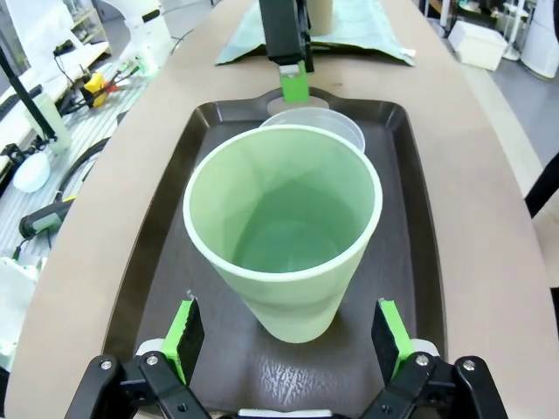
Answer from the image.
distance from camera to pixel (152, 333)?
about 26.1 cm
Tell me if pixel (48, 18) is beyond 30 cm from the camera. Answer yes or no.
yes
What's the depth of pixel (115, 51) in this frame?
about 284.1 cm
